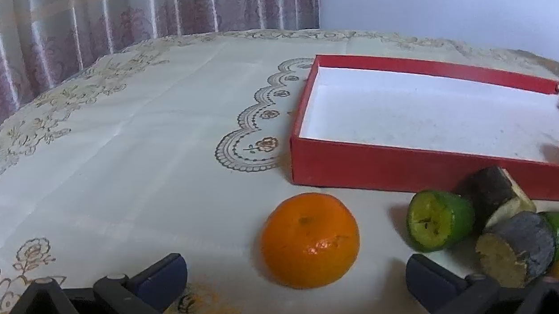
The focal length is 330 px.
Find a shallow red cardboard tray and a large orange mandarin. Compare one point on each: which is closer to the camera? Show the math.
Shallow red cardboard tray: pixel (399, 129), depth: about 26.4 cm
Large orange mandarin: pixel (310, 236), depth: about 13.4 cm
Compare the depths: 13.4 < 26.4
Closer: large orange mandarin
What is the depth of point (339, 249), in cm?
13.5
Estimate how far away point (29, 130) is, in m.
0.306
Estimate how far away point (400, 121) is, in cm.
27.7
